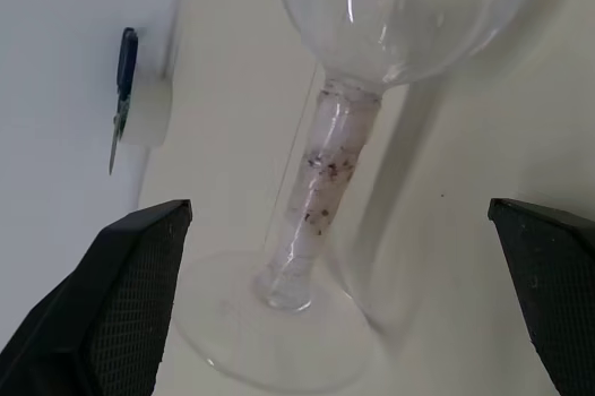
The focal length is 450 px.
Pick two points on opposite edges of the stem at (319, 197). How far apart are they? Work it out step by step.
Real span ≈ 1.6 cm
Endpoints: (293, 188), (338, 205)
Span in pixels = √((338 - 293)² + (205 - 188)²) = 48 px
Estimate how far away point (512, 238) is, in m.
0.09
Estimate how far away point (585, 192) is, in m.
0.10
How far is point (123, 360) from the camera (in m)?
0.07
